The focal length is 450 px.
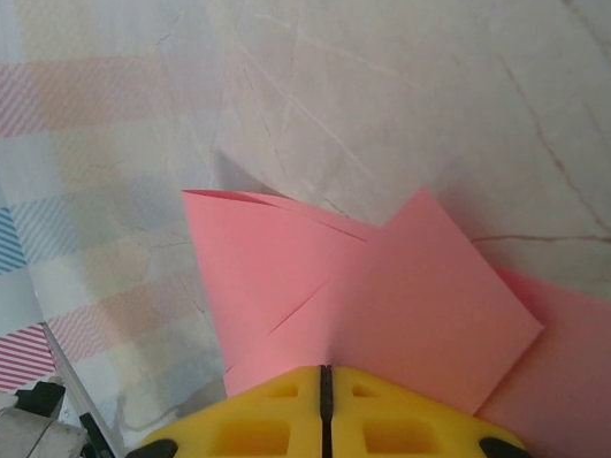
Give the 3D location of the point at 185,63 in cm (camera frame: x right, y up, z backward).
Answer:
(-2.8, 3.9, -10.8)

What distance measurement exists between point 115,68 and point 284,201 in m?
0.090

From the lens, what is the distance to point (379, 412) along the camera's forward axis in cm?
7.0

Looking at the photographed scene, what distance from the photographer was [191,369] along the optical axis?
17.2cm

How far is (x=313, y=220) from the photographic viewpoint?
3.33 inches

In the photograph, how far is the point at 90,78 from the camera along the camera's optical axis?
6.58 inches

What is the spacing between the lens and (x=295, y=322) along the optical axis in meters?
0.098

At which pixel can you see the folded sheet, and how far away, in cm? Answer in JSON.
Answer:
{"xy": [418, 299], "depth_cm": 7.0}

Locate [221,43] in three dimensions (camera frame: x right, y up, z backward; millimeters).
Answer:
(-17, 38, -93)

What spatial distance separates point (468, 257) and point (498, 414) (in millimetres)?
24

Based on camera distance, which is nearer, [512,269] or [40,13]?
[512,269]

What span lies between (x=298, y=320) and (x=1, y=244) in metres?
0.641

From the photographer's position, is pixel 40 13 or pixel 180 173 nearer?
pixel 180 173

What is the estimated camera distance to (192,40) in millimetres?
102

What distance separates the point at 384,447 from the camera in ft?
0.234

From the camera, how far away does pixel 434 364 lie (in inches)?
2.78

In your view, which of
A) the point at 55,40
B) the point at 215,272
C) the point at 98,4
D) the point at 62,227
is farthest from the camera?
the point at 62,227

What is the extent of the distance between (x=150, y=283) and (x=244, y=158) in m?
0.102
